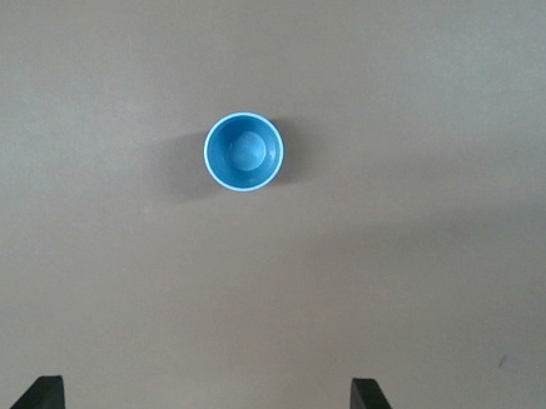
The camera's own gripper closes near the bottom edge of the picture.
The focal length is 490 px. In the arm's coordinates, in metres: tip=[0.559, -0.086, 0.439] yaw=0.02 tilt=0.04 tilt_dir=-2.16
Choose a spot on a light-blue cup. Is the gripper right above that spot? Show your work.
Light-blue cup: pixel (243, 154)
Spot straight below the gripper: (238, 231)
Gap right in the picture ~ 0.009 m
Gap up in the picture ~ 0.094 m
Picture right, in the arm's axes = (cos(yaw), sin(yaw)) = (cos(0.02), sin(0.02)) = (1.000, 0.020)
Picture up, in the arm's axes = (-sin(yaw), cos(yaw)) = (-0.020, 1.000)
Move = gap right * picture right + gap up * picture up = 0.009 * (1.000, 0.020) + 0.094 * (-0.020, 1.000) = (0.007, 0.094) m
Goal = tip + move = (0.559, -0.086) + (0.007, 0.094) = (0.566, 0.008) m
Distance to move = sqrt(0.007**2 + 0.094**2) = 0.094 m
Lined up (within 0.02 m)? 0.094 >= 0.02, so no
